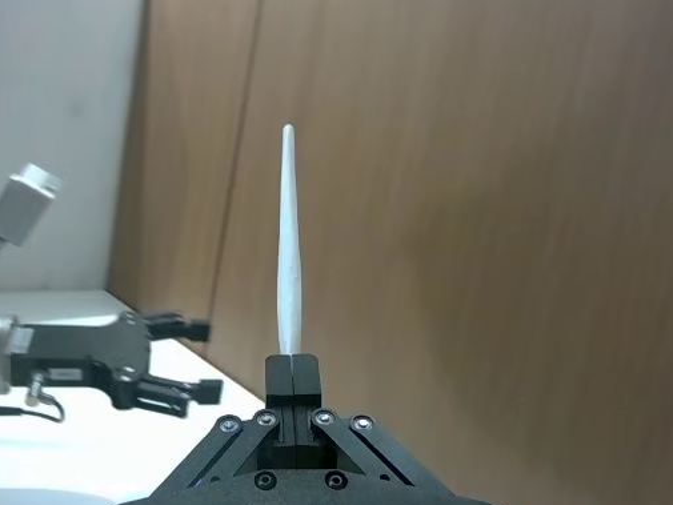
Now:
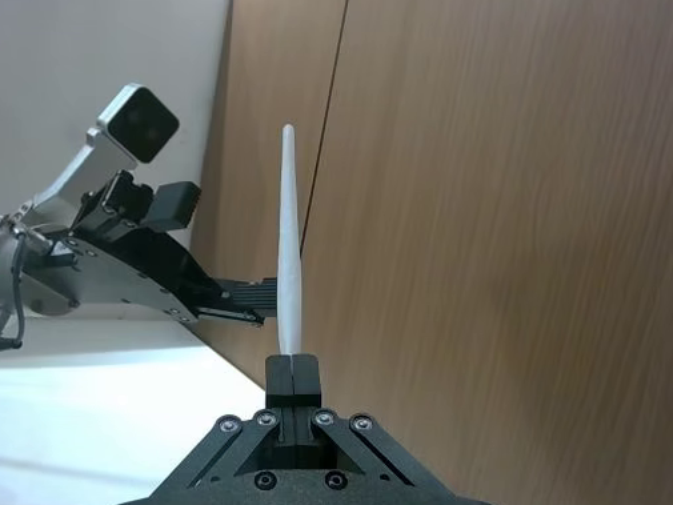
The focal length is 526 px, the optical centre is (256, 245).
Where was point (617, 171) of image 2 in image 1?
[514, 124]
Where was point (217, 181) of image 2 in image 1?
[142, 141]
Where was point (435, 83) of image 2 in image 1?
[352, 42]
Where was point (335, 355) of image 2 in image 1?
[262, 312]
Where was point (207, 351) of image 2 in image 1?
hidden
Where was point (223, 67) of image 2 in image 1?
[144, 27]
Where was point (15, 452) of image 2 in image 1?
out of view
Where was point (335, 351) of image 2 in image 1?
[262, 308]
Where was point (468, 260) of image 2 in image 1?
[384, 213]
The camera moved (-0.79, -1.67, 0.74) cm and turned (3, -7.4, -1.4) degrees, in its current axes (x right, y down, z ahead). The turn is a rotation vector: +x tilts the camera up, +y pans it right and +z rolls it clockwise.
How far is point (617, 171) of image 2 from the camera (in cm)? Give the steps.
In image 1: (514, 124)
Lens distortion: small
With the camera's turn undone = (514, 124) rotated by (-3, 7.4, 1.4) degrees = (604, 152)
Parallax in y = 152 - 171 = -19 px
Pixels from centre = 152 - 245 = -93 px
Depth = (focal length * move down - pixels from centre * move ahead) / parallax = (526 * (-1.67) - (-93) * 0.74) / (-19) = (-878.42 - (-68.82)) / (-19) = -809.6 / (-19) = 42.6 cm
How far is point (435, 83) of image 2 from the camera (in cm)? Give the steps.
In image 1: (352, 42)
Lens distortion: small
With the camera's turn undone = (352, 42) rotated by (-3, 7.4, 1.4) degrees = (427, 70)
Parallax in y = 70 - 83 = -13 px
Pixels from centre = 70 - 245 = -175 px
Depth = (focal length * move down - pixels from centre * move ahead) / parallax = (526 * (-1.67) - (-175) * 0.74) / (-13) = (-878.42 - (-129.5)) / (-13) = -748.92 / (-13) = 57.6 cm
